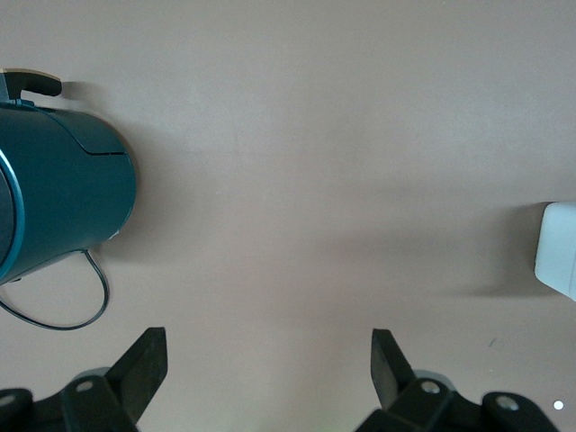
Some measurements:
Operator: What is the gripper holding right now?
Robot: Nothing, it's empty.
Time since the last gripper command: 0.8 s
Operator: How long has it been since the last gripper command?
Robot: 0.8 s
Operator: Say how much deeper point column 99, row 180 sits than point column 394, row 418. (Unit: cm) Use a full sentence.
Robot: The extra depth of point column 99, row 180 over point column 394, row 418 is 40.0 cm.
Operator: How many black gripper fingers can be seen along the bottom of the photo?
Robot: Two black gripper fingers can be seen.
Operator: Depth to the spot @ column 558, row 254, please. (Unit: cm) Use a full sentence.
Robot: The scene depth at the spot @ column 558, row 254 is 54.5 cm.
Operator: What is the depth separation between point column 13, row 174 and point column 202, row 251, the farther of the two, in cm? Use a full sentence.
Robot: The depth gap between point column 13, row 174 and the farther point column 202, row 251 is 27.1 cm.
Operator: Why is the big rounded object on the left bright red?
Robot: It's teal, not red.
